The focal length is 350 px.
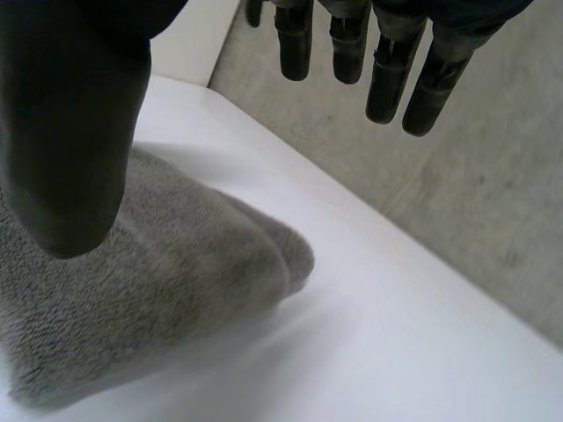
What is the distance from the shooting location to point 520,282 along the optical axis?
55.3 cm

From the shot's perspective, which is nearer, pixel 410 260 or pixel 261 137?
pixel 410 260

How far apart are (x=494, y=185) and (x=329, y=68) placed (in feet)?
1.26

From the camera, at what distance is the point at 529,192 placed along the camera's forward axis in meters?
0.54

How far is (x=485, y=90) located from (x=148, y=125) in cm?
54.7

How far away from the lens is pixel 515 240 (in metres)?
0.55

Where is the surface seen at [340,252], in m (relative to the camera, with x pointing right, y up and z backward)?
(0.087, -0.062, -0.483)

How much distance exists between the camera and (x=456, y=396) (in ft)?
1.18

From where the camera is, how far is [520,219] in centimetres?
54.5

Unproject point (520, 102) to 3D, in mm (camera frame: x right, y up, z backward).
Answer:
(375, 164, -531)

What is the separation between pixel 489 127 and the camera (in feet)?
1.83

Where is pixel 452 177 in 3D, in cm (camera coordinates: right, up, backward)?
(30.2, 5.4, -59.8)

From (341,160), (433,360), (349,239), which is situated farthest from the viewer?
(341,160)

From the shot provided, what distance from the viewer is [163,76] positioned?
2.583 ft

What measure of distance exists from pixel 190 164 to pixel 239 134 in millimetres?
188

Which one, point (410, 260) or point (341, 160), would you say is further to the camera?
point (341, 160)

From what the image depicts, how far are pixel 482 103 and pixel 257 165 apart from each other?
1.262 ft

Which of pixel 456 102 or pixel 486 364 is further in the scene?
pixel 456 102

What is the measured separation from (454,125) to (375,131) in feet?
0.46

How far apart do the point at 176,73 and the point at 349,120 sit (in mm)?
422

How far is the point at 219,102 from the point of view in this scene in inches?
32.19

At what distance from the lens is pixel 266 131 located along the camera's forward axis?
784 millimetres

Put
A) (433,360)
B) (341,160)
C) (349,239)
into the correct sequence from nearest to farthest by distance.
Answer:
(433,360), (349,239), (341,160)
